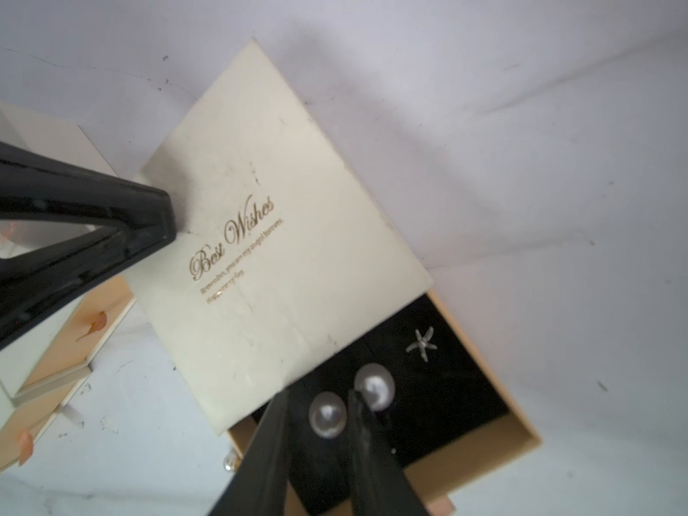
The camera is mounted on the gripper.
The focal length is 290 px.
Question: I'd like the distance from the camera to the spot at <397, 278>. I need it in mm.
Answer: 86 millimetres

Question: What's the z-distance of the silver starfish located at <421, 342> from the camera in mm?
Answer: 101 millimetres

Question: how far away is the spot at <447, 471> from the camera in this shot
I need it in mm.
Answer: 94 millimetres

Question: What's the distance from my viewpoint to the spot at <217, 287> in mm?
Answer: 97 millimetres

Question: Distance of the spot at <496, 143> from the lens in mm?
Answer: 110 millimetres

